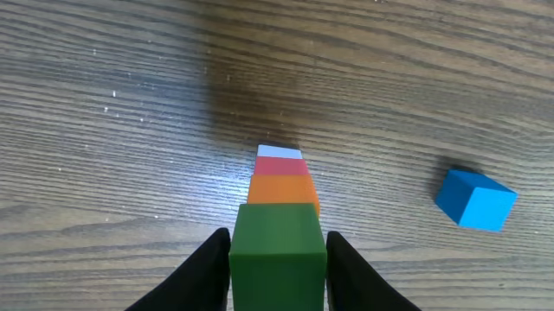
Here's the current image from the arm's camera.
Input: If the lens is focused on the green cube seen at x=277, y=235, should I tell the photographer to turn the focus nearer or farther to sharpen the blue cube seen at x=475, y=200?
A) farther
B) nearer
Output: A
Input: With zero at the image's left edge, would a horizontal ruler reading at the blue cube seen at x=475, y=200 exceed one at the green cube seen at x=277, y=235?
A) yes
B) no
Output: A
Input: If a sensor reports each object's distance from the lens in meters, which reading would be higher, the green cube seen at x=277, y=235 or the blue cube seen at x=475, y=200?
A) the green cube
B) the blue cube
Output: B
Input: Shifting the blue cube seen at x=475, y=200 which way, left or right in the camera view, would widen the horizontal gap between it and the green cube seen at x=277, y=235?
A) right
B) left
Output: A
